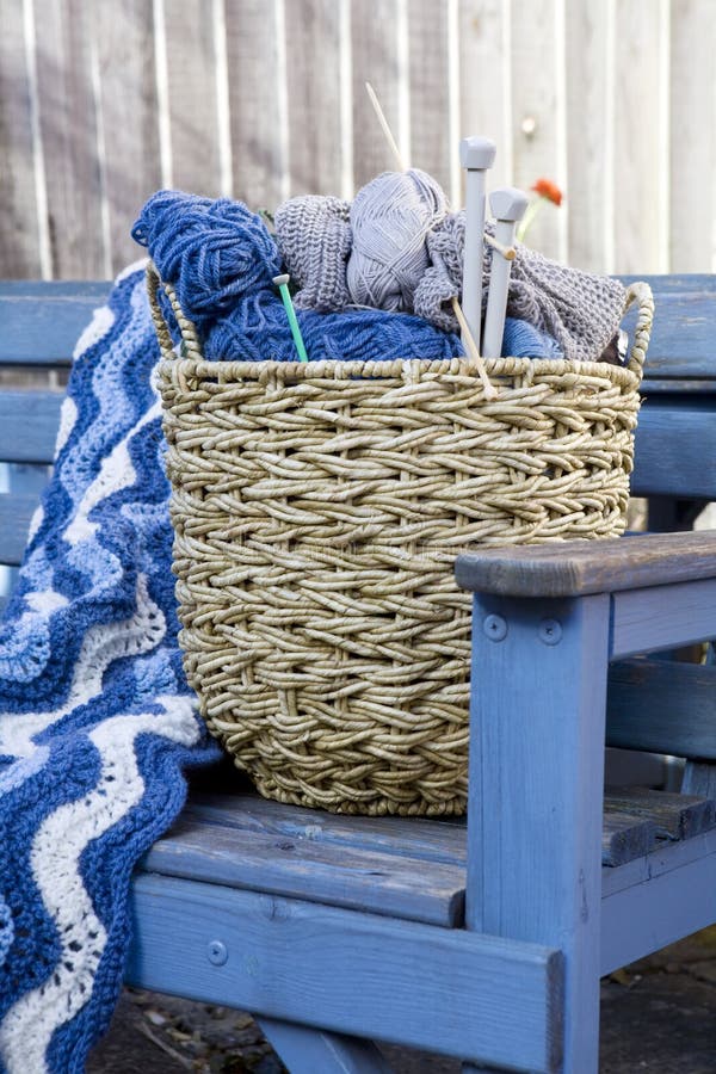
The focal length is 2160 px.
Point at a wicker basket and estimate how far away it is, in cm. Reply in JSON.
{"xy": [369, 548], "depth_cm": 176.6}
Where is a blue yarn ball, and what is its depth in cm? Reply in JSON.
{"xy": [323, 334], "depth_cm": 180.3}
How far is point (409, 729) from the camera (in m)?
1.793
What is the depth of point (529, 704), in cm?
160.7
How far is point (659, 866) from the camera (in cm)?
184.3
